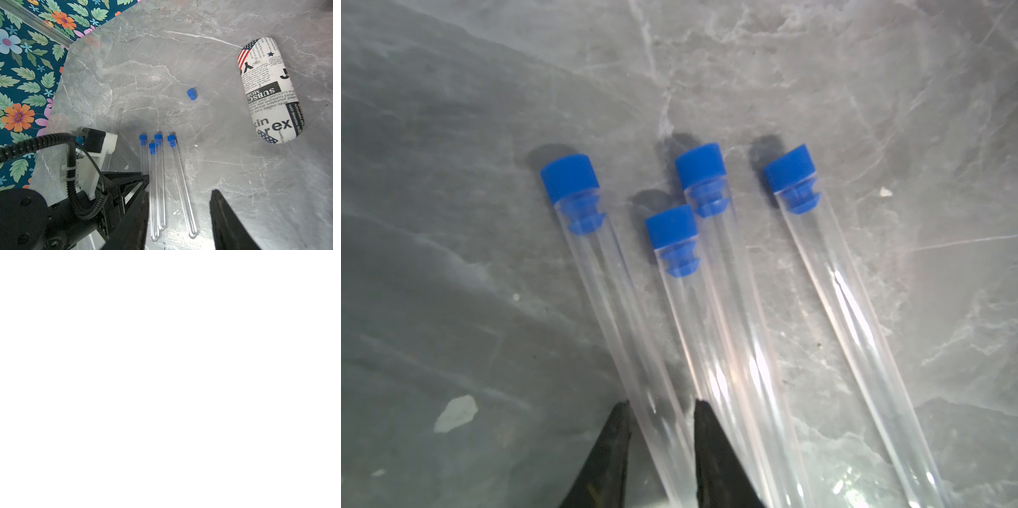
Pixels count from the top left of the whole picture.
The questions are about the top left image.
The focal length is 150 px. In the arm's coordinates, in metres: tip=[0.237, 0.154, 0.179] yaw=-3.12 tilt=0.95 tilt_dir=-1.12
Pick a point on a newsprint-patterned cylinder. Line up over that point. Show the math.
Newsprint-patterned cylinder: at (271, 89)
Where the gripper would land: (231, 185)
Error right in the image ~ 0.076 m
Error up in the image ~ 0.117 m
Image right, in the arm's axes = (cos(yaw), sin(yaw)) = (cos(-3.12), sin(-3.12)) = (-1.000, -0.022)
Image up, in the arm's axes = (-sin(yaw), cos(yaw)) = (0.022, -1.000)
Move = error right * image right + error up * image up = 0.076 * (-1.000, -0.022) + 0.117 * (0.022, -1.000) = (-0.073, -0.119) m
Goal = tip + move = (0.237, 0.154) + (-0.073, -0.119) = (0.164, 0.035) m
Distance to move = sqrt((-0.073)**2 + (-0.119)**2) = 0.140 m
Lined up before moving (within 0.02 m)? 0.140 >= 0.02, so no
